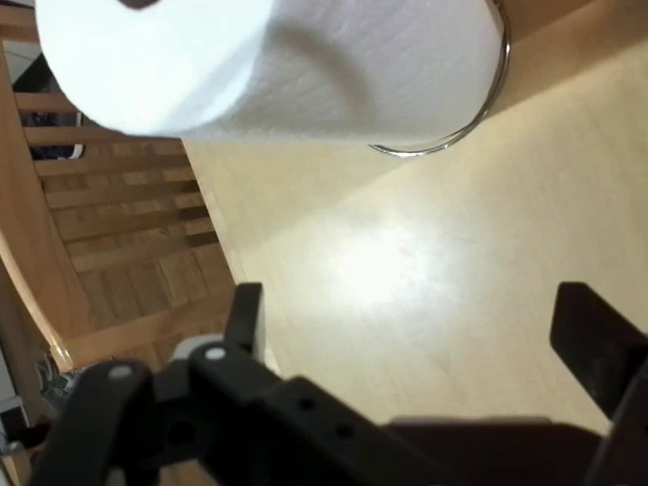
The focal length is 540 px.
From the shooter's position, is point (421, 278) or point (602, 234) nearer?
point (602, 234)

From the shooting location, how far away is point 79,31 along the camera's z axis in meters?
0.229

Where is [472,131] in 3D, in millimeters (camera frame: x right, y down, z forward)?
(118, -89, 431)

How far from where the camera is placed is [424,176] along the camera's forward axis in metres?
0.456

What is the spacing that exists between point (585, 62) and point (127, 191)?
59.0cm

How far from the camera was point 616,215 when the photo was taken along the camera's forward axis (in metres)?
0.386

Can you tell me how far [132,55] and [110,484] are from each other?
0.182 metres

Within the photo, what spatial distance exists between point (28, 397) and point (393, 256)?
2.482m

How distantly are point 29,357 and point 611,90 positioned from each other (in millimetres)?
2571

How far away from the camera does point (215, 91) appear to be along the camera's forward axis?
20.6cm

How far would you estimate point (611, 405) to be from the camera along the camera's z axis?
0.132 m

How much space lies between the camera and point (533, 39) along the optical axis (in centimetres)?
40.0

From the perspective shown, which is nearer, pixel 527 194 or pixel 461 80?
pixel 461 80

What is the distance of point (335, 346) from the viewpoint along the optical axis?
0.525 m

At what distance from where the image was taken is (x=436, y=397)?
47.5 cm

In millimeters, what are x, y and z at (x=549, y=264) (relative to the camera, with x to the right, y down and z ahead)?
(171, 17, 412)

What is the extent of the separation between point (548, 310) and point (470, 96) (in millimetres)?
174

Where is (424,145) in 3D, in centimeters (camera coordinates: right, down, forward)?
(8.4, -8.1, 45.1)

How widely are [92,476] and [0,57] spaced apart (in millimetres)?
762

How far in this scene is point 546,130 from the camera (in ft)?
1.321

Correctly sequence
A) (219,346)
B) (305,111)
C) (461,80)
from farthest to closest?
(461,80), (305,111), (219,346)

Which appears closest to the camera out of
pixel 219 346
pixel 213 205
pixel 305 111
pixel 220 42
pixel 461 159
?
pixel 219 346

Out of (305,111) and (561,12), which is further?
(561,12)
